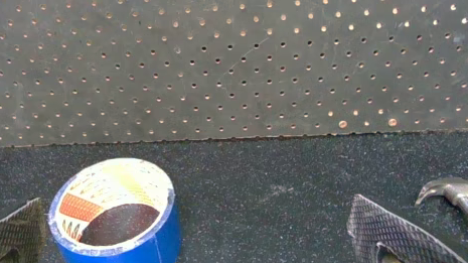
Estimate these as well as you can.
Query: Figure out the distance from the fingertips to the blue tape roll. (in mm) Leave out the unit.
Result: 151
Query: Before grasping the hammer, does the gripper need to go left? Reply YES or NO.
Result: NO
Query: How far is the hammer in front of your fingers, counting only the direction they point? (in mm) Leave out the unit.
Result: 133
